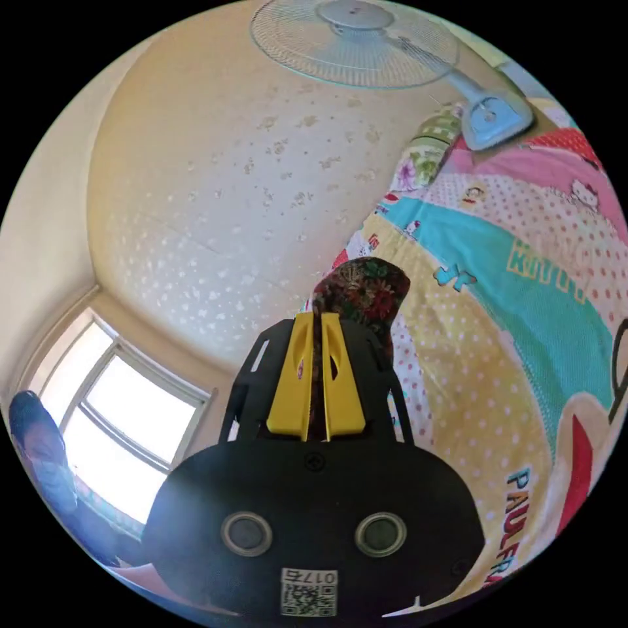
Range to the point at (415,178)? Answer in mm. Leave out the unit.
376

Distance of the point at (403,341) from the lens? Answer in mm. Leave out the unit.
267

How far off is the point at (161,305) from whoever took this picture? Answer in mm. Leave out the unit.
1165

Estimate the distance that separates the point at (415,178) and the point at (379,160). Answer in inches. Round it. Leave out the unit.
12

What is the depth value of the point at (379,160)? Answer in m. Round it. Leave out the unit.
0.54

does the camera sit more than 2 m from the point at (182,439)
No

